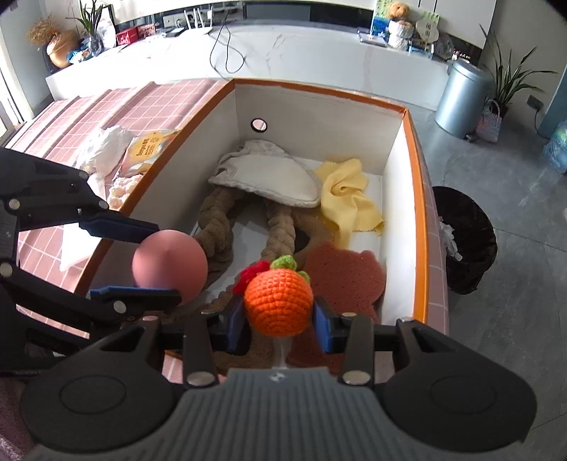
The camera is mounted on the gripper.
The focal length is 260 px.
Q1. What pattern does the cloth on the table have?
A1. It has a pink and reddish striped pattern with crossing lines, like a plaid.

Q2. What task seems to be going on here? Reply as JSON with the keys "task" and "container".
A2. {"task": "moving soft toys into or out of a container", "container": "open box"}

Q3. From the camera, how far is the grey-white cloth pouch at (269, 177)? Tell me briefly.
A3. Maybe 278 mm.

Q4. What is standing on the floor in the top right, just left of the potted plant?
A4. It is a grey cylindrical bin with a lid.

